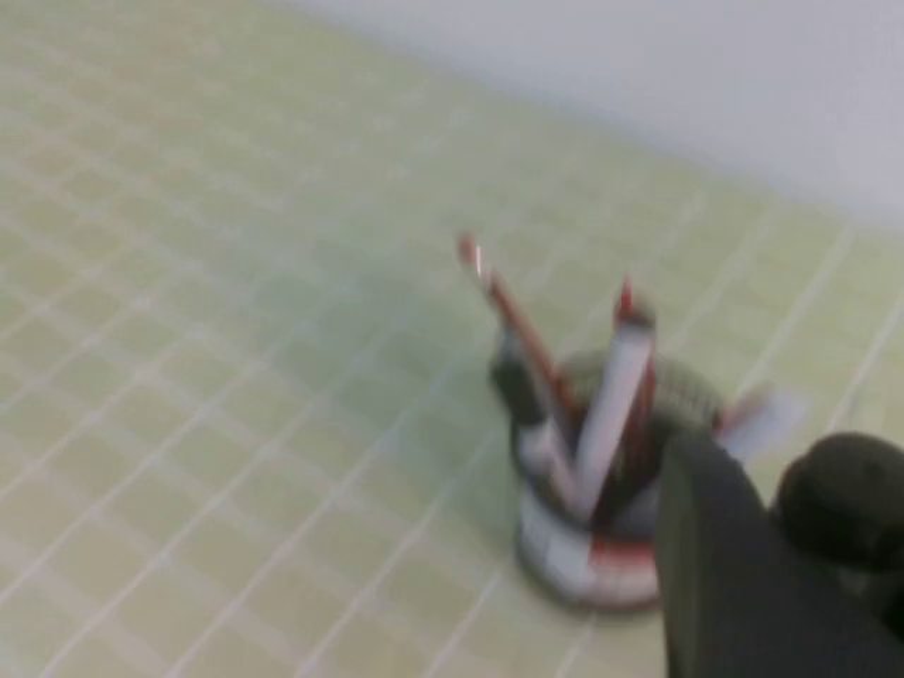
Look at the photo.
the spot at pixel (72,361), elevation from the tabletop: 0.000 m.
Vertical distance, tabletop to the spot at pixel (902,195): 0.023 m.
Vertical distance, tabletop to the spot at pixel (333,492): 0.000 m.
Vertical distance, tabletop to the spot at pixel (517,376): 0.132 m.
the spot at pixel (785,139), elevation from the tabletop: 0.035 m.
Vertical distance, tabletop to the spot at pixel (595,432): 0.099 m.
